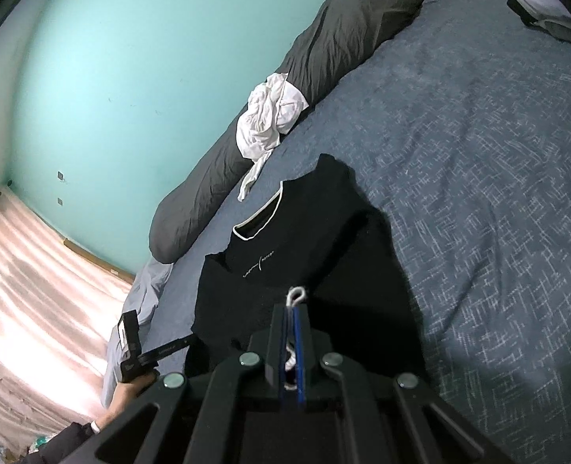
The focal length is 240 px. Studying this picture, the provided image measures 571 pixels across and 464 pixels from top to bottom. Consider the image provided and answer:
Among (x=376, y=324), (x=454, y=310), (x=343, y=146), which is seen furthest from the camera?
(x=343, y=146)

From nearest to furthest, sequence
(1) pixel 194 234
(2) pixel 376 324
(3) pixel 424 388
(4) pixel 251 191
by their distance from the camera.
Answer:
(3) pixel 424 388, (2) pixel 376 324, (4) pixel 251 191, (1) pixel 194 234

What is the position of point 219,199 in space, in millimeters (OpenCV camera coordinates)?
(-280, -141, 993)

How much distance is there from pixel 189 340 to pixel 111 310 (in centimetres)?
161.7

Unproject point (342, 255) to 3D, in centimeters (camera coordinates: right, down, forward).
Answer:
(6.1, 2.5, 25.4)

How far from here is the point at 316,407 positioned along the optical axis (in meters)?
0.062

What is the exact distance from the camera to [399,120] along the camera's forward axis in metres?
0.316

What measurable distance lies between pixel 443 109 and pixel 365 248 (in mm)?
222

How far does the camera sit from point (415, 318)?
0.160 meters

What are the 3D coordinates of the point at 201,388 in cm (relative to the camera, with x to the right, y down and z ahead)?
(-3.0, 5.4, 6.7)

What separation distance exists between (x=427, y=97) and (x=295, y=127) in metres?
0.575

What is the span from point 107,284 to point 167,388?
81.19 inches

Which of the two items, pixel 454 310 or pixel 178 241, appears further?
pixel 178 241

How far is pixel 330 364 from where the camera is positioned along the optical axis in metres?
0.076

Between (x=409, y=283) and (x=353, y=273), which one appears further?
(x=353, y=273)

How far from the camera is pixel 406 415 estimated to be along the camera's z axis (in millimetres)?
49

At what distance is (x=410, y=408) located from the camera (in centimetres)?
5.1

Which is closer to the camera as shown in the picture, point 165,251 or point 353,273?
point 353,273

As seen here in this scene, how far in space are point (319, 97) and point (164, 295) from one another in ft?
3.709

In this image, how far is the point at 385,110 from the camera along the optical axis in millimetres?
365

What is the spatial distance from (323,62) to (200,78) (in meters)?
0.624

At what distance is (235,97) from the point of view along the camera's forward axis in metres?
1.009

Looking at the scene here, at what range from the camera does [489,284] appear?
12.3 centimetres
